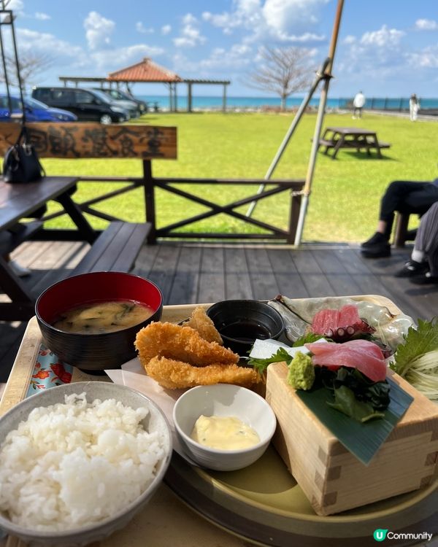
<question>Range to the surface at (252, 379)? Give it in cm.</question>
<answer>approximately 42.7 centimetres</answer>
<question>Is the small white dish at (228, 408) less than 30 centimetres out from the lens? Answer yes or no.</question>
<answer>no</answer>
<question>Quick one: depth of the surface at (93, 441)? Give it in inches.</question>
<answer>approximately 15.2 inches</answer>
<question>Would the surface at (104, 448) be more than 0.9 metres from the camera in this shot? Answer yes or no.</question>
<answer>no</answer>
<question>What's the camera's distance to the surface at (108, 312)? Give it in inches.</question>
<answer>approximately 19.4 inches</answer>
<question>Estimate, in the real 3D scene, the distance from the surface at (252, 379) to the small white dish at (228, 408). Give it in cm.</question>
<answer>approximately 3.0 centimetres</answer>
